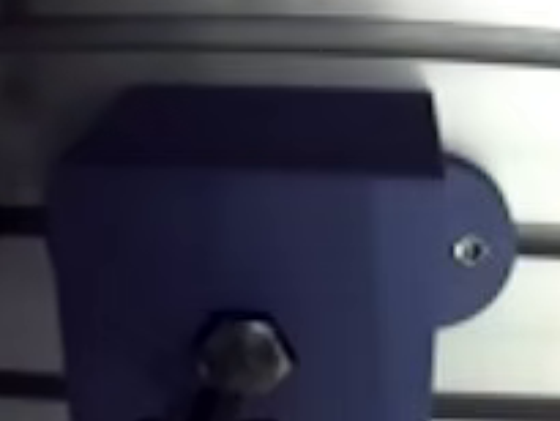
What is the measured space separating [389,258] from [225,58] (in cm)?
8.4

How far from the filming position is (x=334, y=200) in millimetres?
191

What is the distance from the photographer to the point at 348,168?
19.4 cm

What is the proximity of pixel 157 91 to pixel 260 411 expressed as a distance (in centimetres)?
8.6

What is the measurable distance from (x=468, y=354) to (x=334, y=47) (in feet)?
0.291

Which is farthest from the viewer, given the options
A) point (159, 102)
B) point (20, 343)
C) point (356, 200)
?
point (20, 343)

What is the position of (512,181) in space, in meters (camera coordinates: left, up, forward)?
(-0.058, 0.008, 0.257)

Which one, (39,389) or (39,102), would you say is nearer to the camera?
(39,102)

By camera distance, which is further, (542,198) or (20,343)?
(20,343)

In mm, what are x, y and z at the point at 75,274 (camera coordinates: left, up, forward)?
(40, -12, 200)

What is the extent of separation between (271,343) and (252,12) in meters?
0.089

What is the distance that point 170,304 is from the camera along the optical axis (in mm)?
201

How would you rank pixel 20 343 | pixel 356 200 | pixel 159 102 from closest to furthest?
pixel 356 200 < pixel 159 102 < pixel 20 343

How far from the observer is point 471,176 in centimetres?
24.8

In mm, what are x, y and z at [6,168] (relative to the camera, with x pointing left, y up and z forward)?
(72, 12, 270)

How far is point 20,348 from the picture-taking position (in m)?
0.289

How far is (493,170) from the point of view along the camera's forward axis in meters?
0.257

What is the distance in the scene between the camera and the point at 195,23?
0.846 feet

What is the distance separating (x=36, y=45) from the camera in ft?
0.863

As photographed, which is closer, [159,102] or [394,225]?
[394,225]

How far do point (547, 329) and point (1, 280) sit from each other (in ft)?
0.489

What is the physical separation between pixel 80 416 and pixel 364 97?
97mm

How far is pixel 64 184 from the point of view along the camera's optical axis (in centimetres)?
19.5
